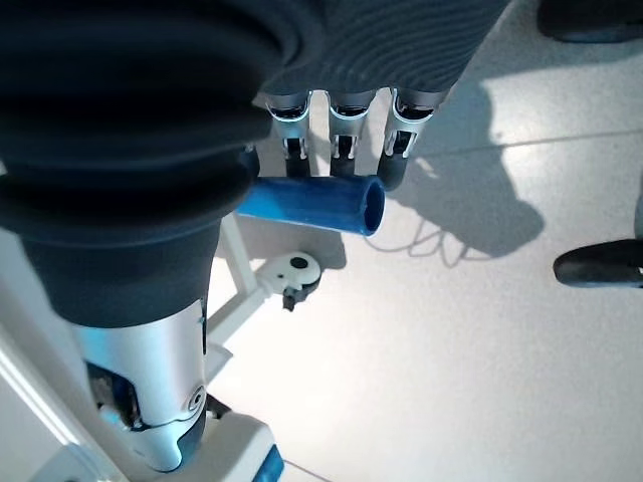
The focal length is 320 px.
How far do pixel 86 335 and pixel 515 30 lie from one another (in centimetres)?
58.3

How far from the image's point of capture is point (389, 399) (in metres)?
0.843

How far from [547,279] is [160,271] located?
66.6cm

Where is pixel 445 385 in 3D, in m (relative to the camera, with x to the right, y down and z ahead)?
(0.328, 0.301, 0.748)

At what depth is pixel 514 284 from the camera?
0.583 meters

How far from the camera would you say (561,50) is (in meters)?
0.419

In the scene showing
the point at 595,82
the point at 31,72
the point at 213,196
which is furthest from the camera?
the point at 595,82

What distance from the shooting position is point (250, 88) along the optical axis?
0.209 feet

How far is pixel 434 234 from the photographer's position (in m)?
0.602

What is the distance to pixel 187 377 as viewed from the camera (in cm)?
9.7

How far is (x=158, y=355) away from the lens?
0.287ft

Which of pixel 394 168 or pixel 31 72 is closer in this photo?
pixel 31 72

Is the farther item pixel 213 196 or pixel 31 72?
pixel 213 196

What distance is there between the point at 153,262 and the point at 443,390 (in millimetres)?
837

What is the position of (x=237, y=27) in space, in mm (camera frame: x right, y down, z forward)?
(-11, -37, 52)

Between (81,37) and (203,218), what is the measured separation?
33mm

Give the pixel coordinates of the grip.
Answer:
(327, 203)

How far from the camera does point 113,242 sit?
0.061 metres
